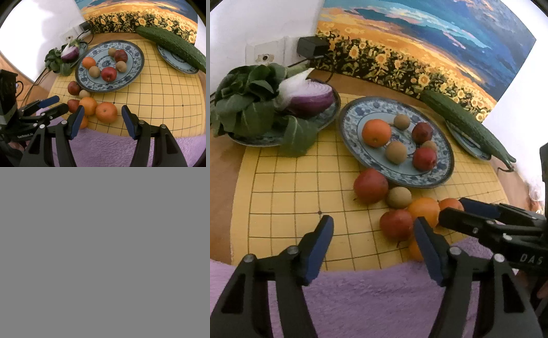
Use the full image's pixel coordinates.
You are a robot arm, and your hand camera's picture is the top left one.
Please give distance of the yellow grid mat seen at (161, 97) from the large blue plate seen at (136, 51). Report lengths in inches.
4.9 inches
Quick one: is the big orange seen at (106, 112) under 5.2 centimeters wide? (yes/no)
yes
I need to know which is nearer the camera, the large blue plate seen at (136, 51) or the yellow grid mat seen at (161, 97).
the yellow grid mat
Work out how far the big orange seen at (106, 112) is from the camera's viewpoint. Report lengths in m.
0.111 meters
